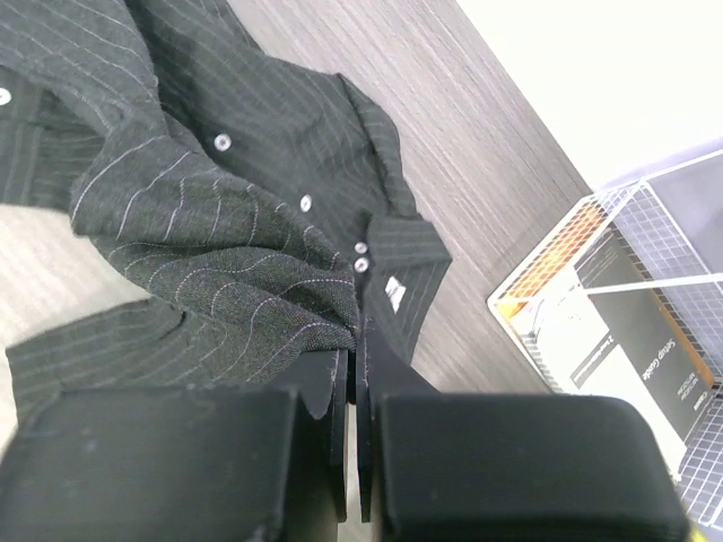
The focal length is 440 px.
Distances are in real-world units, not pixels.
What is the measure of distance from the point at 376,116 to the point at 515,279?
8.88 inches

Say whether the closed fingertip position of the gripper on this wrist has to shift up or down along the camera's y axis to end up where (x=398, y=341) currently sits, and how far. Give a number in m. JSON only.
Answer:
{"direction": "down", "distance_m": 0.048}

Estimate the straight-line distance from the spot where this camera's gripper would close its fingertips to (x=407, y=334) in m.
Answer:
0.28

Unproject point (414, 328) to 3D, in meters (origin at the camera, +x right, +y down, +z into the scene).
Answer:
(0.048, 0.055, 0.422)

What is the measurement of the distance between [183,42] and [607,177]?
478mm

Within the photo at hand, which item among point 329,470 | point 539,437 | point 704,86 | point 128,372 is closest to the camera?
point 539,437

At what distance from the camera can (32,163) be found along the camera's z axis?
33.7cm

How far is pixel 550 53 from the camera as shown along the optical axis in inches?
18.93

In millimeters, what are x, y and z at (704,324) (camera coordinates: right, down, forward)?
(415, 66, 533)

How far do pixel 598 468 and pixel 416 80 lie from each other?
19.57 inches

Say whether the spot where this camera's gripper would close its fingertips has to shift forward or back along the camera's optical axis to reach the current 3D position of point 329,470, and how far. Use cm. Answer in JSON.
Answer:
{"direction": "back", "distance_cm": 8.9}

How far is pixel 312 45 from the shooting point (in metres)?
0.44

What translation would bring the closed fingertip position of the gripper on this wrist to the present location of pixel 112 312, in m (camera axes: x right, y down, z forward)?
(-0.189, 0.014, 0.187)

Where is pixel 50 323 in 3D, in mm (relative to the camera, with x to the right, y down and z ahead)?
(-236, 40, 330)

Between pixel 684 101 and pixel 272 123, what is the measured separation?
39.2 centimetres

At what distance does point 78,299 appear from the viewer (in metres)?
0.34

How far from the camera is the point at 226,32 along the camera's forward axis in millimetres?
373

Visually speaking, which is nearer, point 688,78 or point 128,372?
point 128,372

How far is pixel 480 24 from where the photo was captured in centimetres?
51.3

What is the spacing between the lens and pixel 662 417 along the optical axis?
502 millimetres

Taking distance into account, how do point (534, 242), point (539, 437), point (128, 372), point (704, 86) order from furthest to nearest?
point (534, 242) → point (704, 86) → point (128, 372) → point (539, 437)

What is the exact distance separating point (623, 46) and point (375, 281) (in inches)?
13.24

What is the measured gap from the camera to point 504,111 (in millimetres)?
514

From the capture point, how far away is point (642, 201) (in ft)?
1.60

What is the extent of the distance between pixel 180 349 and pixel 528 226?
1.259ft

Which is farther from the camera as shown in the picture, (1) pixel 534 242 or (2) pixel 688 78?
(1) pixel 534 242
